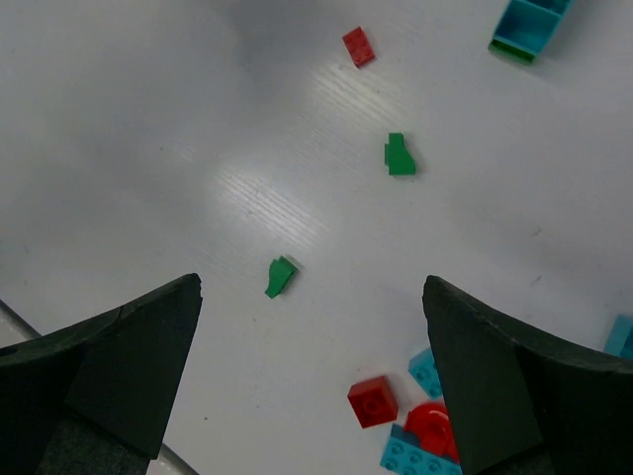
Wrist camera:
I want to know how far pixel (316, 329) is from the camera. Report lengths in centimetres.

34.9 centimetres

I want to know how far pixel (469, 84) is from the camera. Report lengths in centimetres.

28.3 centimetres

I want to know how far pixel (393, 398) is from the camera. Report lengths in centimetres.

32.9 centimetres

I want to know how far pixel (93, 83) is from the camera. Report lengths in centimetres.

37.8 centimetres

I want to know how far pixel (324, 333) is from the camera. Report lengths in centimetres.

34.7 centimetres

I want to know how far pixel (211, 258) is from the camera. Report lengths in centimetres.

36.9 centimetres

